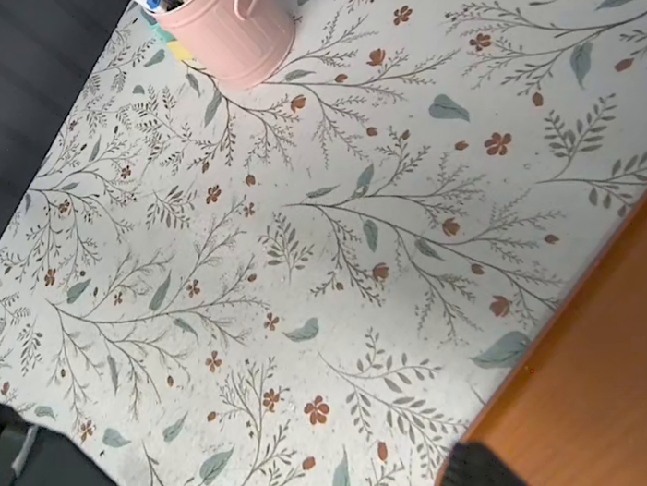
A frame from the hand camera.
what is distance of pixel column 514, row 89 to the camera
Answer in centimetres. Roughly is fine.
44 centimetres.
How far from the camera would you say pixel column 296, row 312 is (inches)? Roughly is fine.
18 inches.
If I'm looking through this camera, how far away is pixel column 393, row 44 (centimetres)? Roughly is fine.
50 centimetres.
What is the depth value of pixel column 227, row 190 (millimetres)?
536 millimetres.
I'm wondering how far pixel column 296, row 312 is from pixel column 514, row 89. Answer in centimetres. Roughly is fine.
21 centimetres.
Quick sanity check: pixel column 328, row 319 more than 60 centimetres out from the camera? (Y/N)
N.
